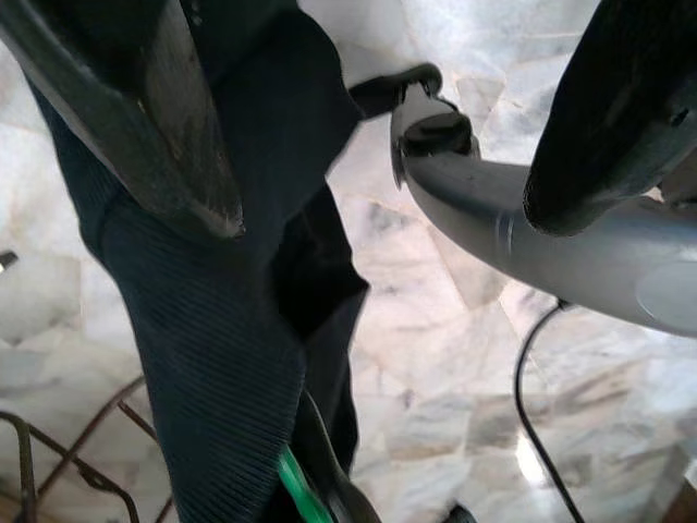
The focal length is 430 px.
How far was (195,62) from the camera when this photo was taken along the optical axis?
71 mm

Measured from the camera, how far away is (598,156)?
0.238 ft

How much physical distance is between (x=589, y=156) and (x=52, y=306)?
106.9cm

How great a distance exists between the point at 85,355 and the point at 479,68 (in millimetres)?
1024

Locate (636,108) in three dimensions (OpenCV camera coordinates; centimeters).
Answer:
(4.3, -2.4, 6.4)

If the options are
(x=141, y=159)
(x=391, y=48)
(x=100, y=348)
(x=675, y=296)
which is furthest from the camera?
(x=100, y=348)

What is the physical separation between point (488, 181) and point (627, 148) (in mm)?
267

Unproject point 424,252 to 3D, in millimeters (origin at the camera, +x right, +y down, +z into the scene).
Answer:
(166, -41, 945)

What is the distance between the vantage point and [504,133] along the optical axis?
2.709 ft

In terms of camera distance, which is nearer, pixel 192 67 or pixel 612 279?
pixel 192 67

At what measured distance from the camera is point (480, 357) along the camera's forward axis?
1216mm

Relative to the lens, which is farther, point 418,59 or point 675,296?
point 418,59

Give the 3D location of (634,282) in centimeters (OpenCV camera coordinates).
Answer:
(16.0, 0.6, 24.0)

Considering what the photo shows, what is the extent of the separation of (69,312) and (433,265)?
79.7cm

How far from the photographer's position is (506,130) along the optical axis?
822mm

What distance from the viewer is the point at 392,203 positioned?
2.826ft

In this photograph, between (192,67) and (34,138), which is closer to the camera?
(192,67)

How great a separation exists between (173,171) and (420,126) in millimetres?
405

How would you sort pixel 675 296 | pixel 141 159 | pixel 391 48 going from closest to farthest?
pixel 141 159
pixel 675 296
pixel 391 48

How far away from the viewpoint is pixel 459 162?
37.0 centimetres

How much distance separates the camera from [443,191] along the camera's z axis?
1.167 ft

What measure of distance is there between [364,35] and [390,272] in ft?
1.573

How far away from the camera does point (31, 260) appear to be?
33.21 inches
